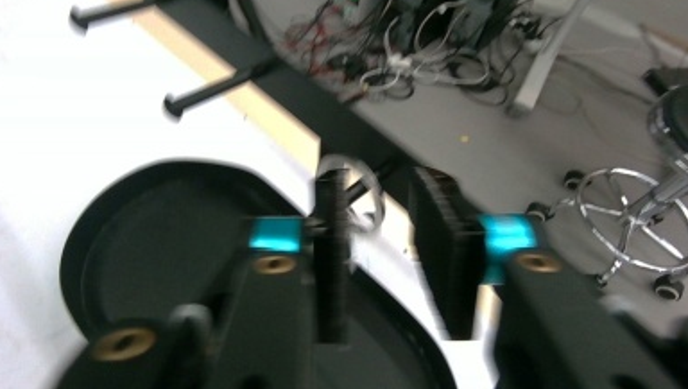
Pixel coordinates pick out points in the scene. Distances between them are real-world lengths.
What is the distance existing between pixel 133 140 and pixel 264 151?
0.12 meters

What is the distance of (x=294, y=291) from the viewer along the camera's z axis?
6.3 centimetres

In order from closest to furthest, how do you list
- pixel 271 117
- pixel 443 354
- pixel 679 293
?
pixel 443 354 → pixel 271 117 → pixel 679 293

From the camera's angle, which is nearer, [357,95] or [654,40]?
[357,95]

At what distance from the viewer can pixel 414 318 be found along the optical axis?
0.847ft

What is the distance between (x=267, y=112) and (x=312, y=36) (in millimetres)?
1309

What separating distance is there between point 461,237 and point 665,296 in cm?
139.0

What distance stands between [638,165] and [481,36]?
0.73 m

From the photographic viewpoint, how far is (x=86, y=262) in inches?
10.71

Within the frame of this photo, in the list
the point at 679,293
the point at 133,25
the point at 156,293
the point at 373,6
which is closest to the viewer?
the point at 156,293

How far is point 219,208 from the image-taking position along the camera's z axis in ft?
1.04

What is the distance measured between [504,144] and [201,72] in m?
1.18

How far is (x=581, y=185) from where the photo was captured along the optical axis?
122.9 centimetres

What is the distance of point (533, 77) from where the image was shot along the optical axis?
1427mm

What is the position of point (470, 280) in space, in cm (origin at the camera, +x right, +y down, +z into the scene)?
(2.7, 1.8, 8.3)

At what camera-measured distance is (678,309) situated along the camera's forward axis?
1.10 metres

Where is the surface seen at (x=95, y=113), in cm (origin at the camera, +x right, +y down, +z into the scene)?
(-23.3, -7.6, 35.8)

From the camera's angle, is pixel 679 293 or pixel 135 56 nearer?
pixel 135 56

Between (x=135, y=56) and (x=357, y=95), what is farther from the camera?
(x=357, y=95)

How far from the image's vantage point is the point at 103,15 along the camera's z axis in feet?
0.51

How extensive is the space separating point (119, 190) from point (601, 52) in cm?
209.0

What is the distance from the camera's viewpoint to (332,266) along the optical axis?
3.28 inches

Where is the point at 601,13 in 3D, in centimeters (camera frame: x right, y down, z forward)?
(122.6, -86.4, 184.3)
